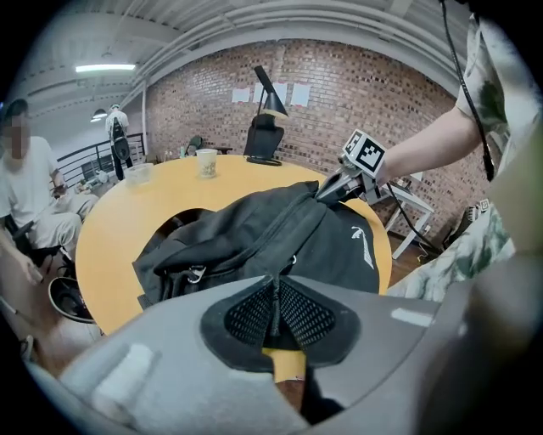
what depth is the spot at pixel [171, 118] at 214.5 centimetres
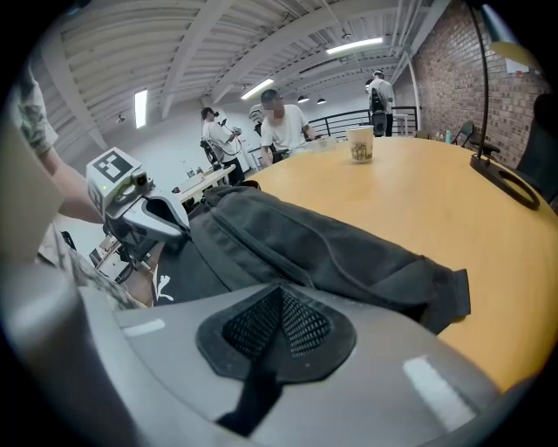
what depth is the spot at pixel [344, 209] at 17.9 centimetres
